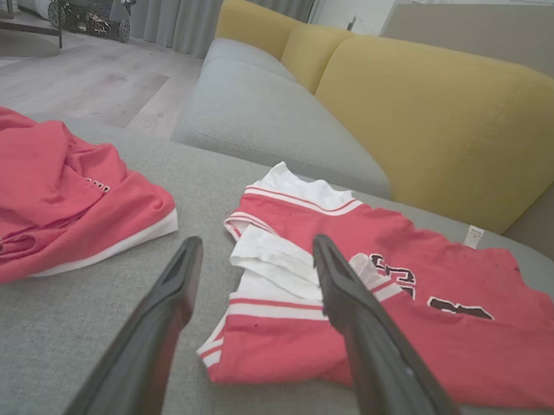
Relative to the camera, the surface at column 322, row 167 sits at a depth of 667 mm.
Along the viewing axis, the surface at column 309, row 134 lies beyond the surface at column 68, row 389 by 605 mm.
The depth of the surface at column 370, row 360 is 64 mm.
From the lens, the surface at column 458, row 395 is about 208 mm away.
